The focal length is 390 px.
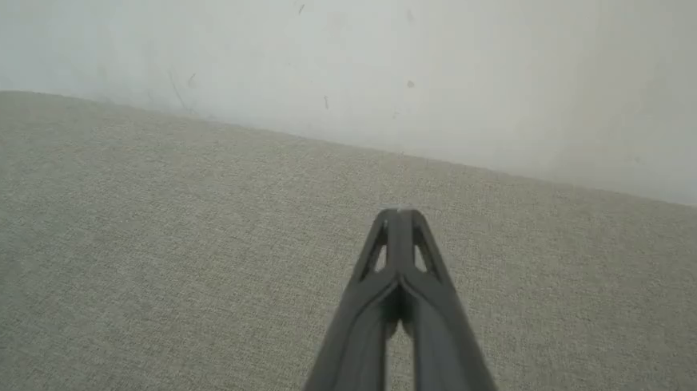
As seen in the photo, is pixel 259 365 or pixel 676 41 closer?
pixel 259 365

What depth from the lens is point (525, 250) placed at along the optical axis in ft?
1.04

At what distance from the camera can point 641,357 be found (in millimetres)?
240

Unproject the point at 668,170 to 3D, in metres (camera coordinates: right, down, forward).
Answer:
(0.417, -0.031, 0.465)

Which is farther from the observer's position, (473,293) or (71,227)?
(71,227)

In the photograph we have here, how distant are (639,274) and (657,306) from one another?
0.03 m

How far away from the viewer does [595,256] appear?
1.035ft

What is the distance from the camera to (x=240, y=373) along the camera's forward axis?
0.783 ft

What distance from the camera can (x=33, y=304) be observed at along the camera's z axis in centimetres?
27.7

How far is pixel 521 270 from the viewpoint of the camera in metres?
0.30

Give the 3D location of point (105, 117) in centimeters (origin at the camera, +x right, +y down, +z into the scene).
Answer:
(-30.1, -9.8, 52.5)

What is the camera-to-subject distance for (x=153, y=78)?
0.68m

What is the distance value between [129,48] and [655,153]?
2.582ft

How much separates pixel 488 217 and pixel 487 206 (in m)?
0.02

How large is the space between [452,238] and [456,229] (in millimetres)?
13

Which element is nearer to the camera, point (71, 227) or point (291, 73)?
point (71, 227)

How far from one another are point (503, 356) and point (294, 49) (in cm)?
46.8

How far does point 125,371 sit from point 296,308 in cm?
9.8

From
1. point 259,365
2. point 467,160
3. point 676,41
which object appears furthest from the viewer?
point 467,160

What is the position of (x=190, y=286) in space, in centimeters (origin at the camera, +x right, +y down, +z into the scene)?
(-10.5, 6.0, 28.5)

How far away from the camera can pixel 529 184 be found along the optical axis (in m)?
0.41

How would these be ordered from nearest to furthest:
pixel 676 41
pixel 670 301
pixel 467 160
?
pixel 670 301, pixel 676 41, pixel 467 160

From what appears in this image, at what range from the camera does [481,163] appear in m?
0.56
